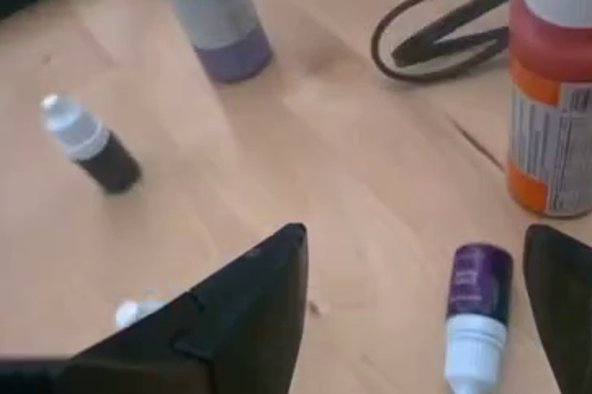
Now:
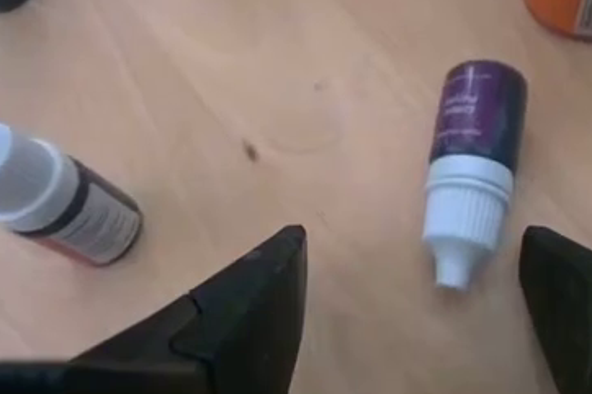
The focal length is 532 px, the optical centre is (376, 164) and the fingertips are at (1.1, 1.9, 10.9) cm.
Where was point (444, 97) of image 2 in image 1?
[454, 269]
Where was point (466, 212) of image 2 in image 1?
[474, 357]
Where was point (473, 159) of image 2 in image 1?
[477, 318]
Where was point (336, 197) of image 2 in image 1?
[377, 342]
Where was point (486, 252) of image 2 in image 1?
[490, 387]
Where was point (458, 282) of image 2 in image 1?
out of view
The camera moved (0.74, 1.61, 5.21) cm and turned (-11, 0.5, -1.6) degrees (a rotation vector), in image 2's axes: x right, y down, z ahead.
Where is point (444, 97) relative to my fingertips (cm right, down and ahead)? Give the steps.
In image 1: (454, 269)
Lens distortion: small
Without the rotation = (454, 269) rotated by (11, -0.5, 1.6) degrees = (446, 167)
Disparity in y = 167 - 97 = 70 px
Pixels from centre = 167 - 164 = 3 px
Depth = (focal length · move down - pixels from centre · move ahead) / disparity = (532 · 1.61 - 3 · 5.21) / 70 = (856.52 - 15.63) / 70 = 840.89 / 70 = 12.0 cm
Right of the camera = (x - centre x) · depth / focal length = (444 - 376) · 12.0 / 532 = 1.5 cm
Down from the camera = (y - centre y) · depth / focal length = (97 - 164) · 12.0 / 532 = -1.5 cm
Offset = (right, down, depth) - fingertips = (1.5, -1.5, 12.0) - (1.1, 1.9, 10.9) = (0.4, -3.4, 1.1) cm
Is that point where the fingertips would close? no
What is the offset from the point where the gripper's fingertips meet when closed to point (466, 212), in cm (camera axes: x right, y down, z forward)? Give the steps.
In image 1: (474, 357)
Lens distortion: small
Without the rotation = (474, 357) rotated by (11, -0.5, 1.6) degrees = (461, 250)
Disparity in y = 250 - 212 = 38 px
Pixels from centre = 250 - 164 = 86 px
Depth = (focal length · move down - pixels from centre · move ahead) / disparity = (532 · 1.61 - 86 · 5.21) / 38 = (856.52 - 448.06) / 38 = 408.46 / 38 = 10.7 cm
Right of the camera = (x - centre x) · depth / focal length = (466 - 376) · 10.7 / 532 = 1.8 cm
Down from the camera = (y - centre y) · depth / focal length = (212 - 164) · 10.7 / 532 = 1.0 cm
Offset = (right, down, depth) - fingertips = (1.8, 1.0, 10.7) - (1.1, 1.9, 10.9) = (0.7, -0.9, -0.2) cm
Is that point where the fingertips would close? yes
